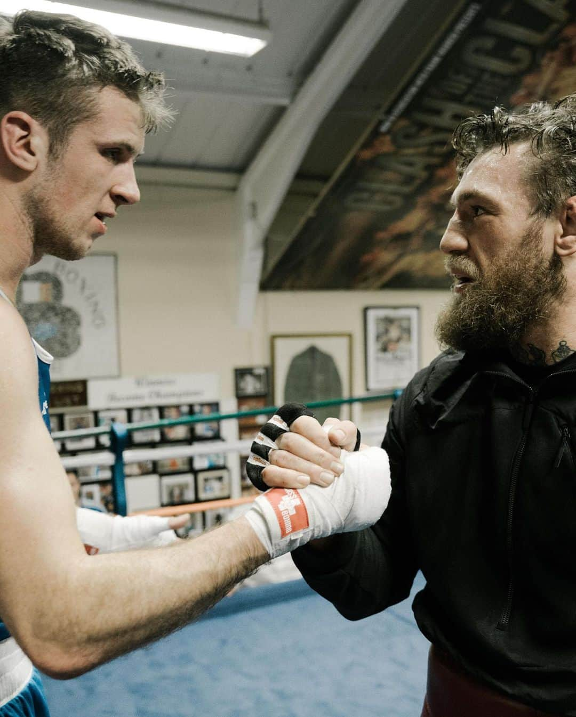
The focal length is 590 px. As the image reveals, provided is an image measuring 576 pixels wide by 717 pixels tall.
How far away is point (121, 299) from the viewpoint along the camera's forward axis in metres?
5.23

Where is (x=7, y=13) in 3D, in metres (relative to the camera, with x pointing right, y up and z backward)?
(-1.35, 1.66, -2.84)

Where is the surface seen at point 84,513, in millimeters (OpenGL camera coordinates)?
(-573, -435, -1660)

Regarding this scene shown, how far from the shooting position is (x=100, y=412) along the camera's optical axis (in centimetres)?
520

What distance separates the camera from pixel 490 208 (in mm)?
1147

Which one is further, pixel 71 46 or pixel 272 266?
pixel 272 266

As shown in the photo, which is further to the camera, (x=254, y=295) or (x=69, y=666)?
(x=254, y=295)

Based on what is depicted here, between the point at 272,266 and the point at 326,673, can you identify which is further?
the point at 272,266

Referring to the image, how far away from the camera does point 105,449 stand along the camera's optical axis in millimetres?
5402

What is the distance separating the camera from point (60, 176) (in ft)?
3.36

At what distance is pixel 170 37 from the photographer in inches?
128

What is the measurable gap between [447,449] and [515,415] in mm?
139

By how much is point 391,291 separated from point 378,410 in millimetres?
1294

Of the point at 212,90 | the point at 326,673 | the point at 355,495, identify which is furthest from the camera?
the point at 212,90

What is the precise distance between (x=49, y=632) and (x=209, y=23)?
10.6ft

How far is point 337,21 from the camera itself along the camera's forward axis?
4.04 meters

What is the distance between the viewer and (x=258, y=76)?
429cm

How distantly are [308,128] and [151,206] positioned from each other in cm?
166

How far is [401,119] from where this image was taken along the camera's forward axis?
4309mm

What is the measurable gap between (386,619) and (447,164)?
363cm

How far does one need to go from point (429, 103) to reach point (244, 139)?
164 cm

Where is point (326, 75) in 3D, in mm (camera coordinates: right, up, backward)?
(266, 1972, -4121)

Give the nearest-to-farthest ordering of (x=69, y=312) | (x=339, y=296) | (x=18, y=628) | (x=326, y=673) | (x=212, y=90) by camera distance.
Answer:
1. (x=18, y=628)
2. (x=326, y=673)
3. (x=212, y=90)
4. (x=69, y=312)
5. (x=339, y=296)
